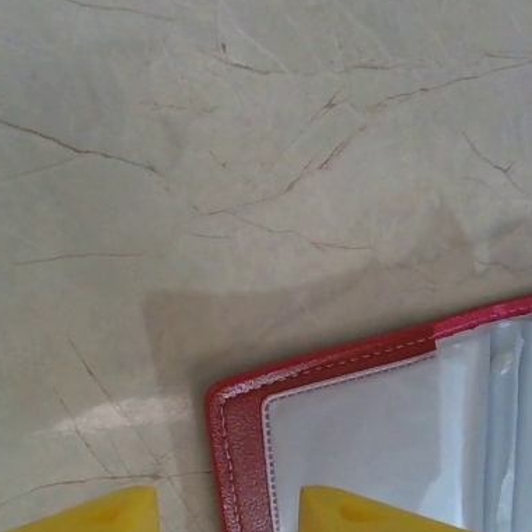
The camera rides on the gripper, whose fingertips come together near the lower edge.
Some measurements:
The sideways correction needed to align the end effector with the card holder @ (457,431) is 5.8 cm right.
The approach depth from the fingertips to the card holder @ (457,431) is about 4.2 cm.
